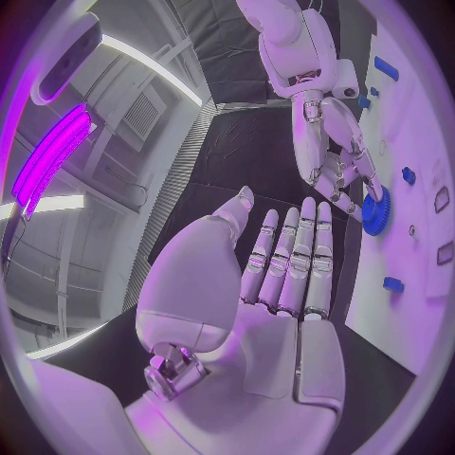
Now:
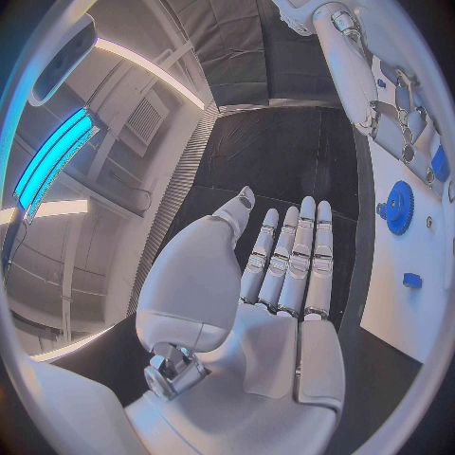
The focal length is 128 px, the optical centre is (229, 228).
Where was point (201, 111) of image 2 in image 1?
[198, 107]
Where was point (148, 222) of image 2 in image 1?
[144, 218]
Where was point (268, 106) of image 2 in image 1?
[266, 106]
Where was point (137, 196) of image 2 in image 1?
[133, 192]
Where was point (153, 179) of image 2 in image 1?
[149, 175]
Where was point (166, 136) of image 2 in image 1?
[163, 132]
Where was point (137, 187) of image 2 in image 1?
[134, 182]
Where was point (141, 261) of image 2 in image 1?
[137, 257]
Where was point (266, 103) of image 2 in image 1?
[264, 103]
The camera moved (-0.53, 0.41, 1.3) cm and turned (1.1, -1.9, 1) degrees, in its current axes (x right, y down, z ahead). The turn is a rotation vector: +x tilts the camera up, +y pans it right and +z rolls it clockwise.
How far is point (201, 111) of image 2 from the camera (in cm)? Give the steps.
Same point in image 1: (198, 107)
Lens distortion: too large to triangulate
Depth by eye ≈ 160.7 cm
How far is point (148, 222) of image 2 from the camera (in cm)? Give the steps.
Same point in image 1: (144, 218)
Lens distortion: too large to triangulate
Depth by eye ≈ 141.6 cm
